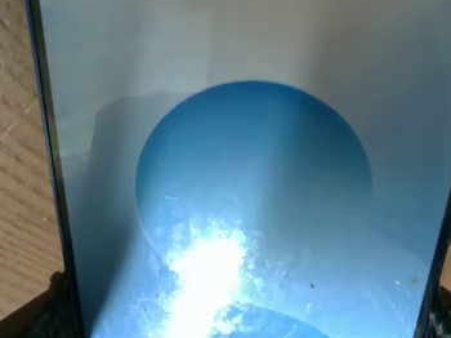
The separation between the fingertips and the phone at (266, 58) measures 5.7cm.
